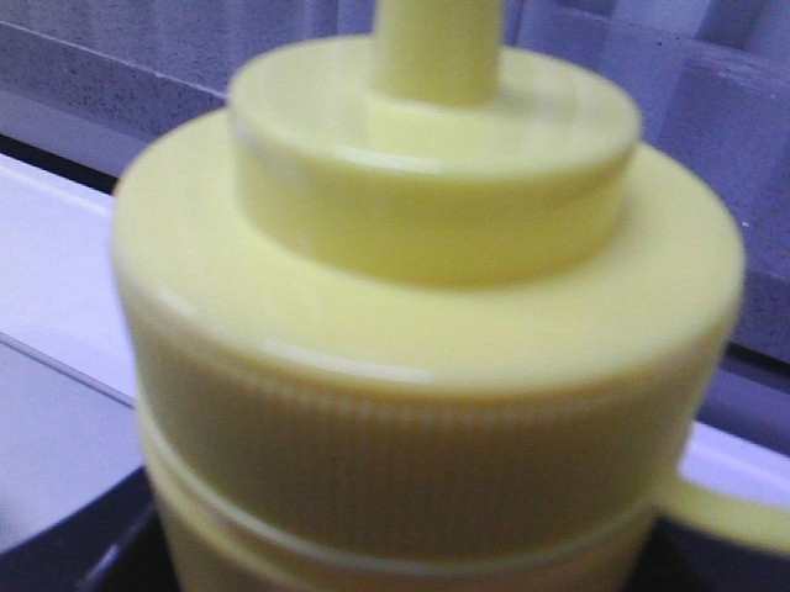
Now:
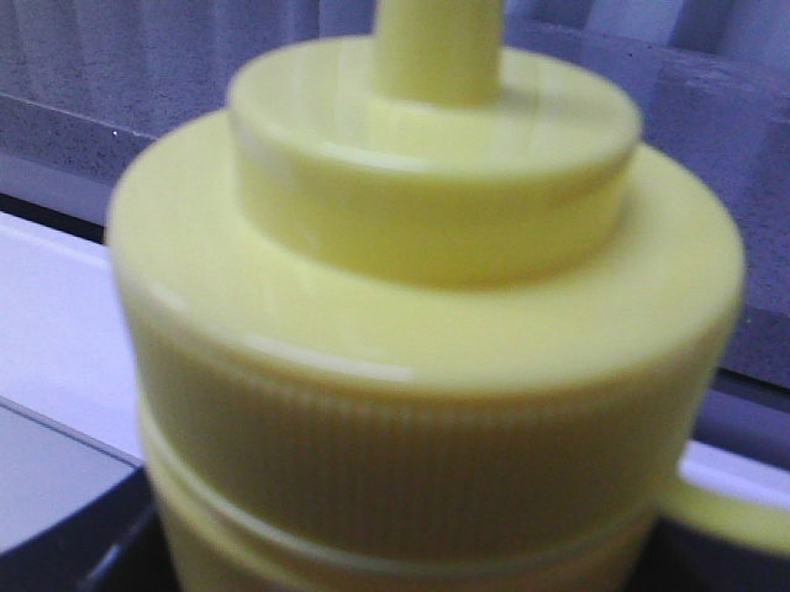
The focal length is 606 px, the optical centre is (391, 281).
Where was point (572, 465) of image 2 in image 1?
on the gripper
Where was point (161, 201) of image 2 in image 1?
moved
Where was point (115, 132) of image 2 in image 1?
[136, 73]
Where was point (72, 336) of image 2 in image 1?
[79, 283]
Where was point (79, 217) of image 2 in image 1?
[91, 166]
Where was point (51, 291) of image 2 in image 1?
[58, 238]
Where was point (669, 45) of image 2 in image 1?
[697, 37]
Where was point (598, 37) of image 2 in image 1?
[626, 25]
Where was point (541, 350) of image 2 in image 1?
moved
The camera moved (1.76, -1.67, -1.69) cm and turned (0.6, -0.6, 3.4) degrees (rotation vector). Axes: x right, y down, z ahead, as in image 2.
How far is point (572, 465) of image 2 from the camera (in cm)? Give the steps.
Match in image 1: it moves with the camera, so can't triangulate
Depth ≈ 6.4 cm
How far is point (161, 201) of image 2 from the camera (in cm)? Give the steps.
Match in image 1: it moved, so can't triangulate
Depth ≈ 7.7 cm
